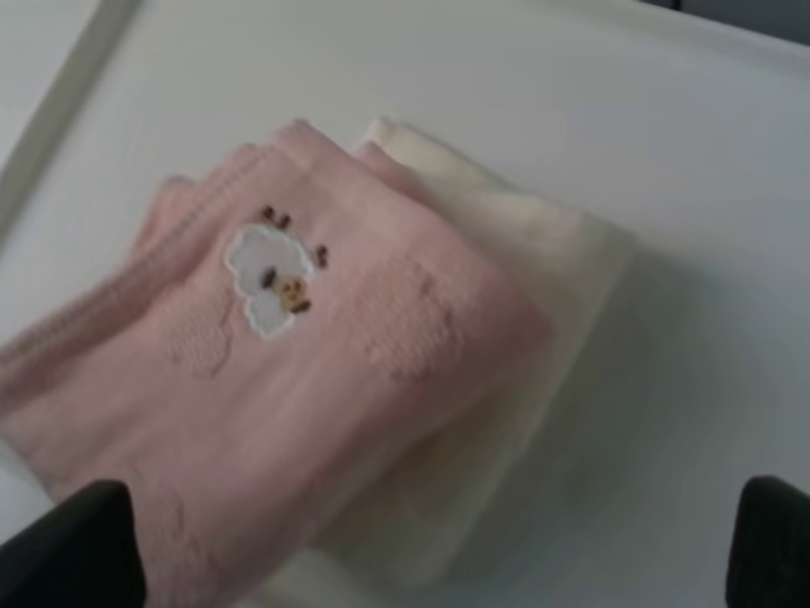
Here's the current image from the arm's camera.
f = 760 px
At which pixel can you see the cream towel, and how far away, in centimeters? (Use unknown if it's out of view.) -> (530,379), 26.0 cm
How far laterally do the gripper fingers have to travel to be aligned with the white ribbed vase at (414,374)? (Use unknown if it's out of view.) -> unknown
